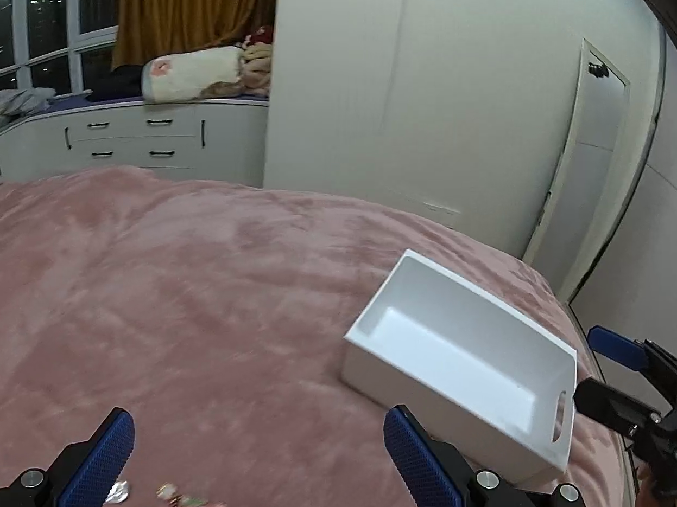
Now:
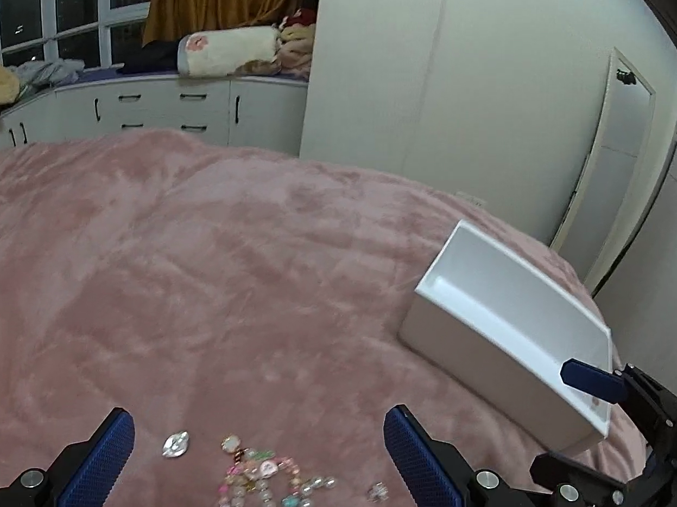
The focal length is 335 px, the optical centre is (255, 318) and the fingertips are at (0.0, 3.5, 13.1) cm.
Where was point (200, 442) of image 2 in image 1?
[139, 489]
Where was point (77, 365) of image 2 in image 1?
[31, 419]
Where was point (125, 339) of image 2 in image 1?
[71, 393]
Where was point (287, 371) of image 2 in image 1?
[221, 420]
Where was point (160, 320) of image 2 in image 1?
[103, 374]
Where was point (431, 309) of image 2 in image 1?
[364, 355]
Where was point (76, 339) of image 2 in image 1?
[30, 393]
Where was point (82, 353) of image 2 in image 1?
[36, 407]
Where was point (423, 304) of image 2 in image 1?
[355, 350]
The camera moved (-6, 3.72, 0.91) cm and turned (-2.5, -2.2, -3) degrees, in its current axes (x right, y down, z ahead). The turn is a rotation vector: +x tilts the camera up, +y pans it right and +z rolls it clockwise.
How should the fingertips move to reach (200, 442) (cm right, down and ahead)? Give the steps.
Match in image 1: (139, 489)
Lens distortion: too large to triangulate
Depth by eye: about 28.0 cm
Right of the camera: about -4.9 cm
Down from the camera: about 10.9 cm
Offset = (right, down, depth) - fingertips = (-4.9, 10.9, 28.0) - (0.0, 3.5, 13.1) = (-4.9, 7.4, 14.9) cm
Between the fingers? no
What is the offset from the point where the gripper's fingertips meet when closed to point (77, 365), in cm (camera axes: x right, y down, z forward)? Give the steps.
Match in image 1: (31, 419)
Lens distortion: too large to triangulate
Depth by eye: about 29.5 cm
Right of the camera: about -17.6 cm
Down from the camera: about 4.6 cm
Offset = (right, down, depth) - fingertips = (-17.6, 4.6, 29.5) - (0.0, 3.5, 13.1) = (-17.6, 1.1, 16.4) cm
Between the fingers? no
